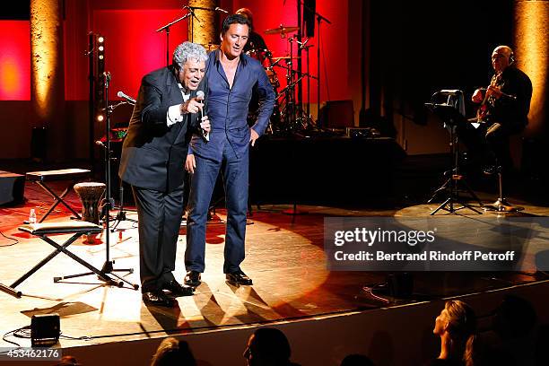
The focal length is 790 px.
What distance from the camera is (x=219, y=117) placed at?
5.61 metres

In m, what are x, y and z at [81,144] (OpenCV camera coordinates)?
(-3.72, -0.73, 15.16)

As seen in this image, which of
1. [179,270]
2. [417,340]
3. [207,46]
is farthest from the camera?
[207,46]

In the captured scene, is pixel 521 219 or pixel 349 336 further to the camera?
pixel 521 219

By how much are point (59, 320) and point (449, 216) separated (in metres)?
5.16

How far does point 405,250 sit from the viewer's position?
6957 mm

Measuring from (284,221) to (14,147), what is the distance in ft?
28.3

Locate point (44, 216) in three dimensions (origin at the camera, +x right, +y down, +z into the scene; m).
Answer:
(-2.35, 0.34, 8.06)

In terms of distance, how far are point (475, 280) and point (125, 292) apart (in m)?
2.64

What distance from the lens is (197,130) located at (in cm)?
515

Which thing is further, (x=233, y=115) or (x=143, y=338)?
(x=233, y=115)

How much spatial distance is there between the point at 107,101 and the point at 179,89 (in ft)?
3.74

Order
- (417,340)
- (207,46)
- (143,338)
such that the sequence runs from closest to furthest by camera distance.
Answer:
1. (143,338)
2. (417,340)
3. (207,46)

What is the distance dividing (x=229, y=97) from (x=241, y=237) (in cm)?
102

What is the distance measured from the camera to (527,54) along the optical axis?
11641mm

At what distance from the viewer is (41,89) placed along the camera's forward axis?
14297 millimetres

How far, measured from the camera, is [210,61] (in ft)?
18.4

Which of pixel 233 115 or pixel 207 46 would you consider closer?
pixel 233 115

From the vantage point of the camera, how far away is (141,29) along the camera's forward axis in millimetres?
15227

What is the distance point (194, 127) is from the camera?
5.17 metres

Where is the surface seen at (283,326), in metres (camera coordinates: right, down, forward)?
(0.05, 0.86, 4.71)

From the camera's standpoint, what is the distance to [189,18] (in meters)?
12.4

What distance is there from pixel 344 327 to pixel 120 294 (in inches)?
60.9
